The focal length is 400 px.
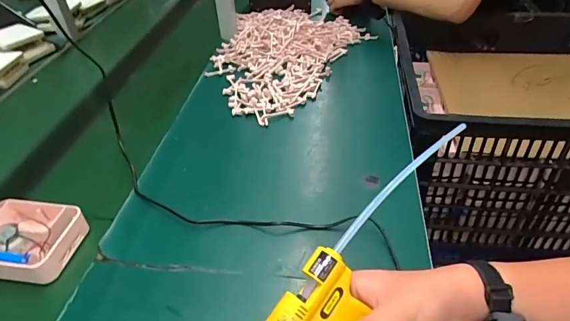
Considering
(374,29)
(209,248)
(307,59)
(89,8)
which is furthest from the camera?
(89,8)

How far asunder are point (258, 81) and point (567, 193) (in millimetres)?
636

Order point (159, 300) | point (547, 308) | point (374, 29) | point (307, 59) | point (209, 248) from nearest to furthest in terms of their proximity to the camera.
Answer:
point (547, 308) < point (159, 300) < point (209, 248) < point (307, 59) < point (374, 29)

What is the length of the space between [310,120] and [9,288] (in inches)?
20.70

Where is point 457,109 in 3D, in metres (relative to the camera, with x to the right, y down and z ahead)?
(0.395, -0.118, 0.885)

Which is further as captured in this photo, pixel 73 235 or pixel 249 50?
pixel 249 50

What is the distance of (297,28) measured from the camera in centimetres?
99.3

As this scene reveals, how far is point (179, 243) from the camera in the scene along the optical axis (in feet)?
1.79

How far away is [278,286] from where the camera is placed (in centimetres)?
50.1

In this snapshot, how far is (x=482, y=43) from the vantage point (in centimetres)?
97.4

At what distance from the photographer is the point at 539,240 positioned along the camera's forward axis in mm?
808

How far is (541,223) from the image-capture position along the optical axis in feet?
2.52

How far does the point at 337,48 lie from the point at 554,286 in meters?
0.72

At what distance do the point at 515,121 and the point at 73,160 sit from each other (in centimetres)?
110.9

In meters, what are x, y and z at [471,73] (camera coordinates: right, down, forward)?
(0.452, -0.210, 0.931)

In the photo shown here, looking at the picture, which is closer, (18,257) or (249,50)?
(18,257)

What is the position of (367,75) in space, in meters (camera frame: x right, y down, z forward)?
(0.210, -0.216, 0.986)

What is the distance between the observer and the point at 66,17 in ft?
3.36

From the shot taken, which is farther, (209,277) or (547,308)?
(209,277)

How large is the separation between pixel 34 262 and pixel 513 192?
0.77 meters

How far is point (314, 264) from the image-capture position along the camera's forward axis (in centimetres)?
34.3

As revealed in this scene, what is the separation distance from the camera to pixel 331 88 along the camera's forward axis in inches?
33.91

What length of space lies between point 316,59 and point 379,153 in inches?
10.26
